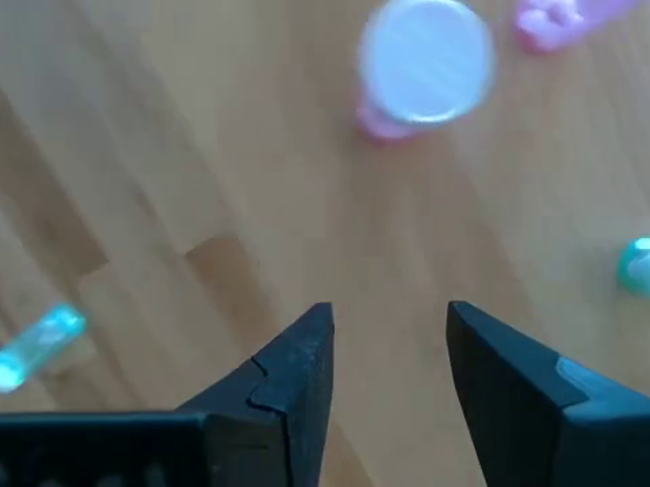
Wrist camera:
From the end effector fingertips to the pink white-capped bottle at column 553, row 20 it is 4 inches.
In image space, the end effector points at the white cap at column 425, row 54 after moving up.
